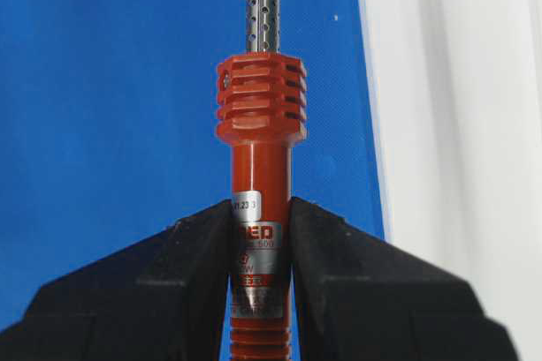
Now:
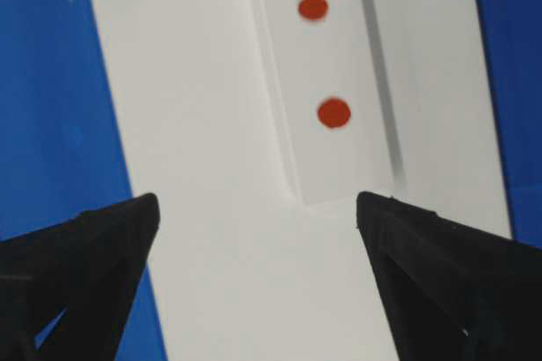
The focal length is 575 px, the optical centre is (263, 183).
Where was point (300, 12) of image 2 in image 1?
out of view
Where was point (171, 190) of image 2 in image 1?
[415, 210]
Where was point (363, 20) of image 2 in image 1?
out of view
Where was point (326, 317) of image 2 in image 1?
out of view
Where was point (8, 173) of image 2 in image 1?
hidden
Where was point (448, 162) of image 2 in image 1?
out of view
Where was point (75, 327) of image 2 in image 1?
on the gripper
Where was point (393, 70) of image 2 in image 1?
out of view
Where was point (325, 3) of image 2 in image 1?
out of view
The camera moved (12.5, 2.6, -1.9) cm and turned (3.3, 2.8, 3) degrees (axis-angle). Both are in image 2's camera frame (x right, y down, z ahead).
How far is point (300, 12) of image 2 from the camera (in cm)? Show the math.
Same point in image 1: out of view, so can't triangulate
Depth ≈ 32.6 cm
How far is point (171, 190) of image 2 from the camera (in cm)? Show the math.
Same point in image 1: (415, 210)
Lens distortion: small
Without the rotation = (415, 210) rotated by (-3.3, -2.8, -3) degrees = (388, 236)
Disparity in x = 388 - 171 = 217 px
Pixels from centre = 388 - 263 = 125 px
Depth = (focal length × move right - pixels from centre × move ahead) / disparity = (575 × 12.5 - 125 × (-1.9)) / 217 = (7187.5 - (-237.5)) / 217 = 7425 / 217 = 34.2 cm
